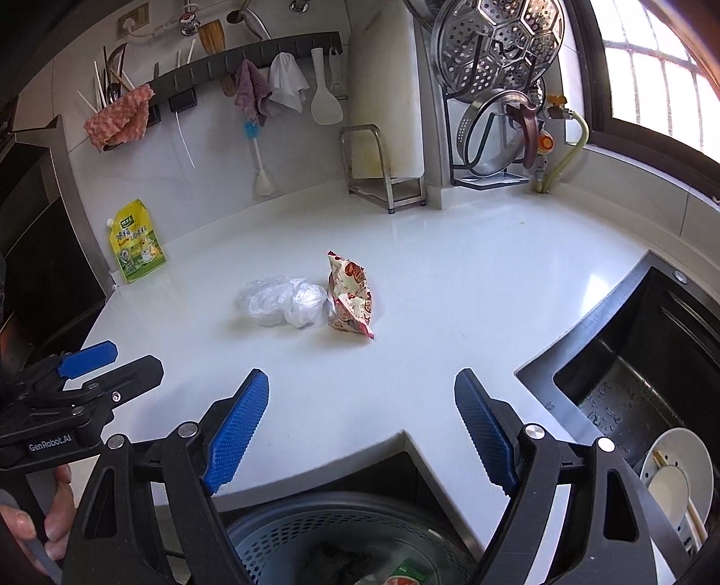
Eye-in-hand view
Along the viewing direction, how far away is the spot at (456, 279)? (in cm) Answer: 29.7 centimeters
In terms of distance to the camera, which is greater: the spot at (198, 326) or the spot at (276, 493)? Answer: the spot at (198, 326)
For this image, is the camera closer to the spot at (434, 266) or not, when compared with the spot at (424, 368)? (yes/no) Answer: no
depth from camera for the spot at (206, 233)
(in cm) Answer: 56.3 centimeters
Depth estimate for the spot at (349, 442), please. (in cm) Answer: 17.0 centimeters
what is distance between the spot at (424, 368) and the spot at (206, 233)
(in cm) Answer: 58.8 centimeters
